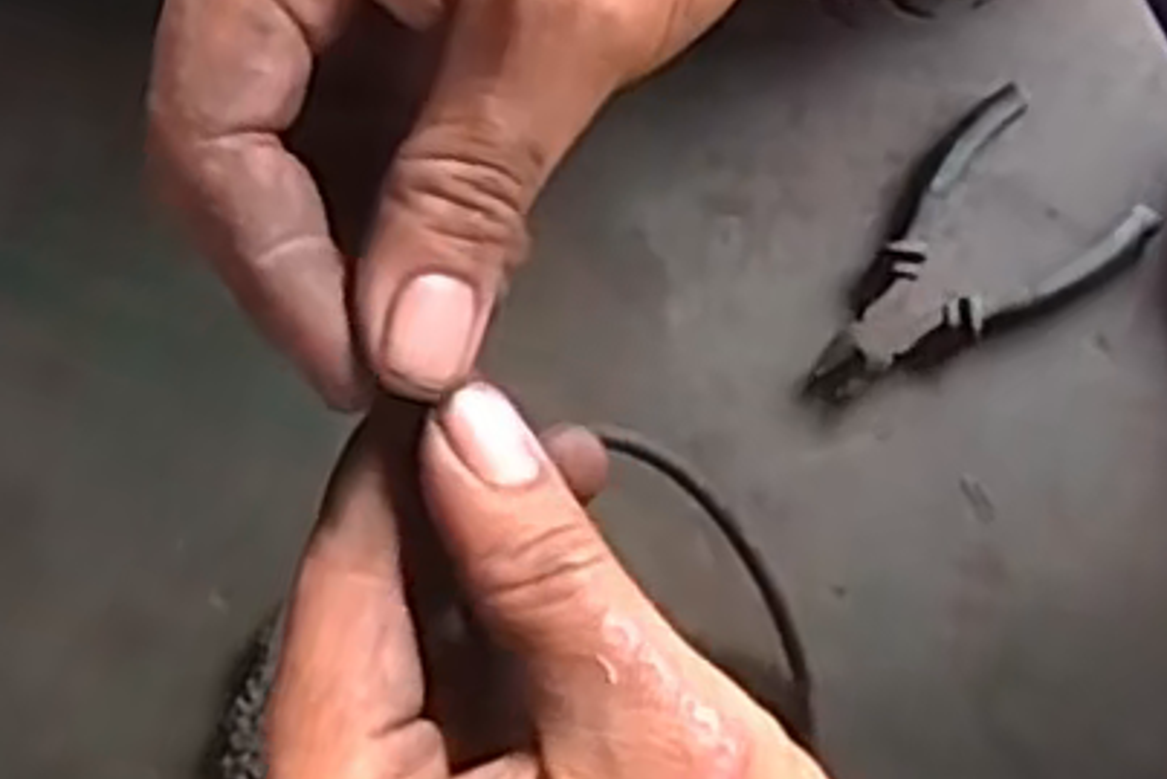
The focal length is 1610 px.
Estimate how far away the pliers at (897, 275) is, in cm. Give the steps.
Edges: (803, 394), (1164, 218)
True size parallel to the image plane ≈ 17.4 cm
Size in the image = √((1164 - 803)² + (394 - 218)²) = 402 px
Depth = focal length × true size / size in the image = 1610 × 17.4 / 402 = 69.7 cm
